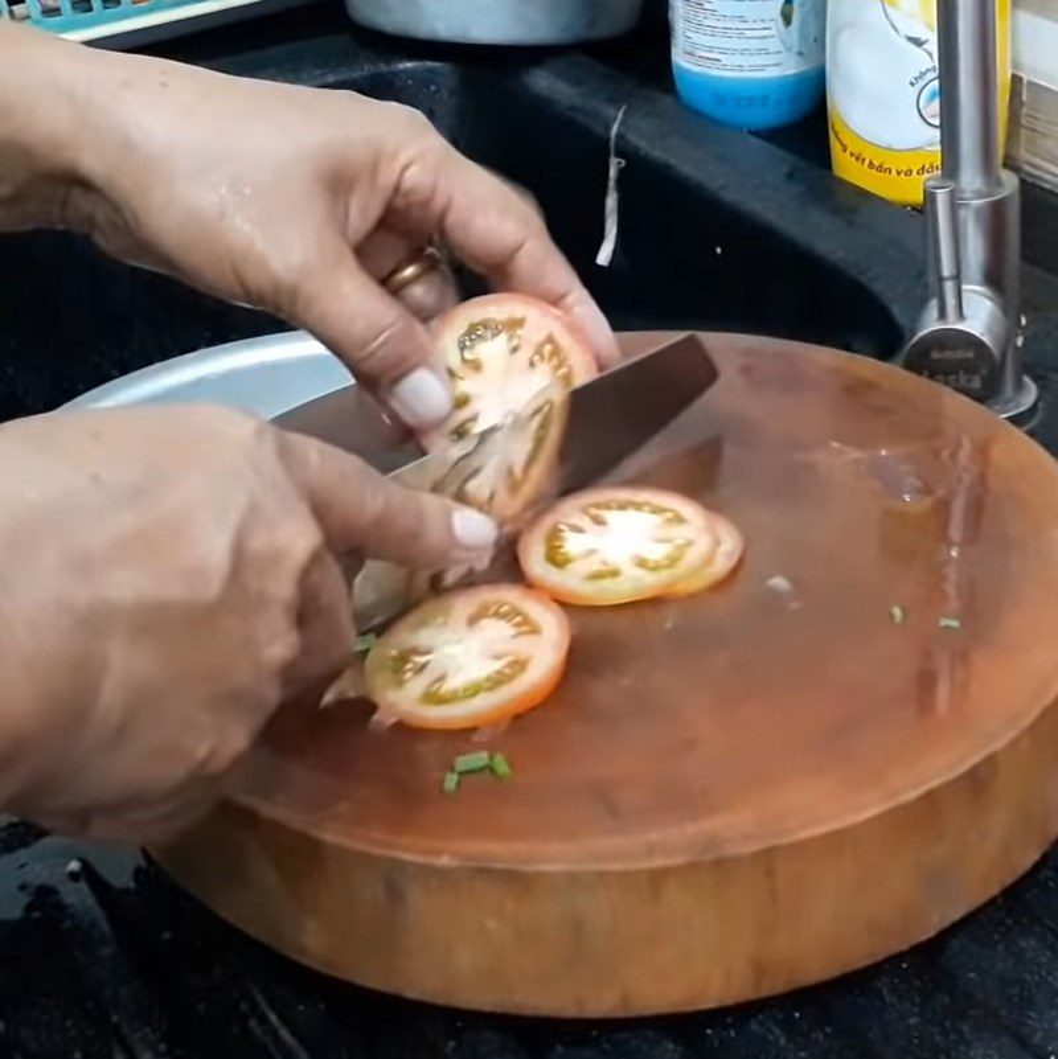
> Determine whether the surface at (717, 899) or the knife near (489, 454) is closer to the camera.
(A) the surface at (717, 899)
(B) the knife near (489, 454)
A
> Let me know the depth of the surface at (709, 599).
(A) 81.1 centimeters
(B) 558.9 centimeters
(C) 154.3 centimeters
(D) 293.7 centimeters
A
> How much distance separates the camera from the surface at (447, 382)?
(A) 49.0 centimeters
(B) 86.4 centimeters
B
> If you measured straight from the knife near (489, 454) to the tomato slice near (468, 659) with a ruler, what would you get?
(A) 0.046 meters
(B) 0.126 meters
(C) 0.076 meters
C
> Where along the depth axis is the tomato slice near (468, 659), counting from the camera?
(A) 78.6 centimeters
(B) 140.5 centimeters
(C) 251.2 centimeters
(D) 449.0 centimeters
A
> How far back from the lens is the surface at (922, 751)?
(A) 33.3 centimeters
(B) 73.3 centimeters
B
